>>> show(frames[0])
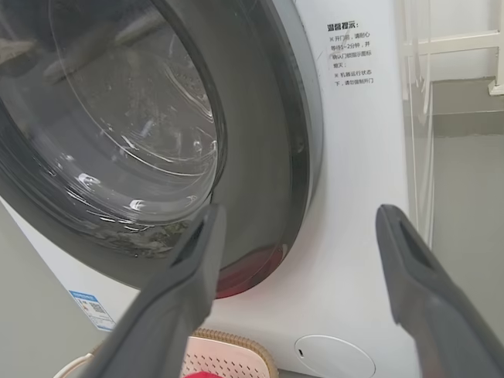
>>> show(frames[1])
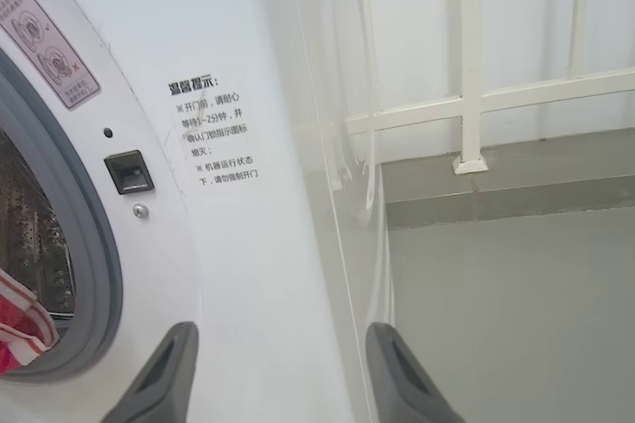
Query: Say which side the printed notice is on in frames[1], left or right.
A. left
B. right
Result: A
